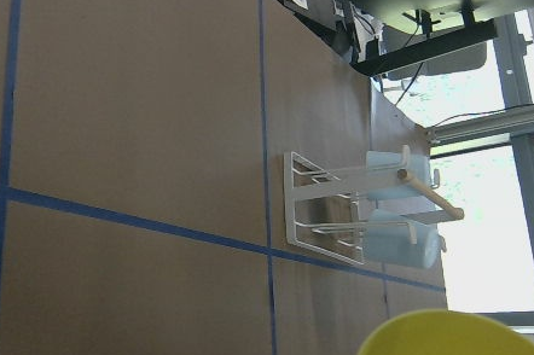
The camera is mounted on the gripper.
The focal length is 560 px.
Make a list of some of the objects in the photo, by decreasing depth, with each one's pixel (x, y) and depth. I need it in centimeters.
1. white cup rack: [305, 181]; 83.7 cm
2. light blue cup: [418, 164]; 78.6 cm
3. light blue cup: [392, 244]; 75.5 cm

